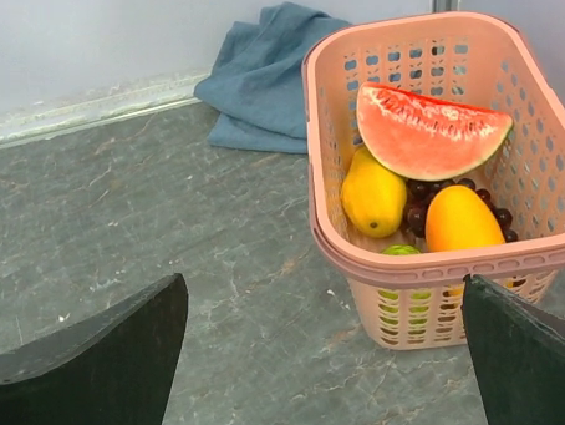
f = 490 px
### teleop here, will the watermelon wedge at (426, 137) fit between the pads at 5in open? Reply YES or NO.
YES

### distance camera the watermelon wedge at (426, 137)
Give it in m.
0.467m

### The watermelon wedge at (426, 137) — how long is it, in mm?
134mm

